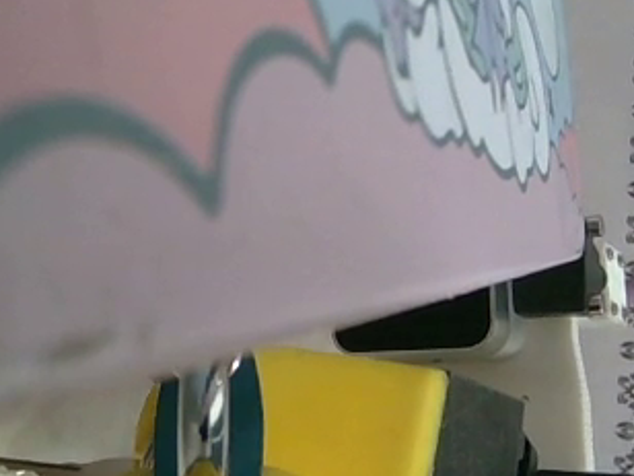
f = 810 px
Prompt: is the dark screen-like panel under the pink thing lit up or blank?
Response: It looks blank, just plain black.

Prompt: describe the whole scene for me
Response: A pink panel with a cartoon-style print, including scalloped teal outlines and white feathery shapes, fills most of the view. Below it are a yellow object with a dark grey end, a shiny metal piece between dark teal bands, and a black panel with a silvery rim. The surface behind is pale, with a dark pattern down the right edge.

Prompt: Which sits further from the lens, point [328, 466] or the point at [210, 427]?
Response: point [328, 466]

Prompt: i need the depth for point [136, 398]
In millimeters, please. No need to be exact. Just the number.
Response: 229

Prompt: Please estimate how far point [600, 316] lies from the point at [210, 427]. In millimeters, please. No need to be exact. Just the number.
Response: 141

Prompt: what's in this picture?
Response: A close-up of a pink printed panel partly covering a black panel with a silvery rim, with a yellow and dark grey object below.

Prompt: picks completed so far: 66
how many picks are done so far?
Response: 66 picks

